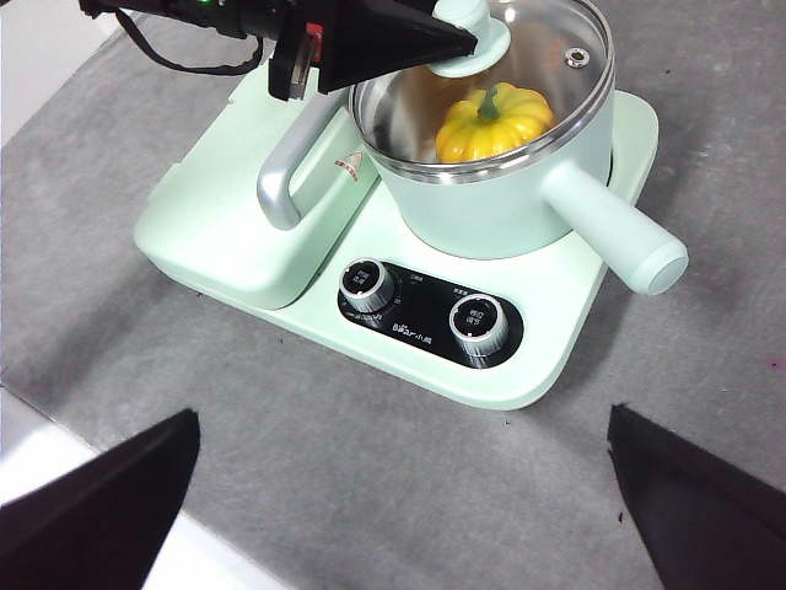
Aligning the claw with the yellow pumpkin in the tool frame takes 6.2 centimeters to the right and 4.8 centimeters up.
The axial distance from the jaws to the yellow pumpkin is 26.9 centimeters.
